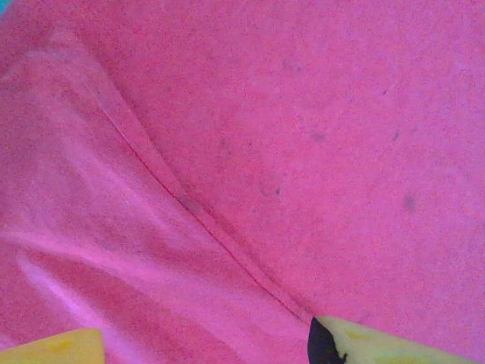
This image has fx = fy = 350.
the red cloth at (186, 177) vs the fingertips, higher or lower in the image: Higher.
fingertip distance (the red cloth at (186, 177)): 3.2 inches.
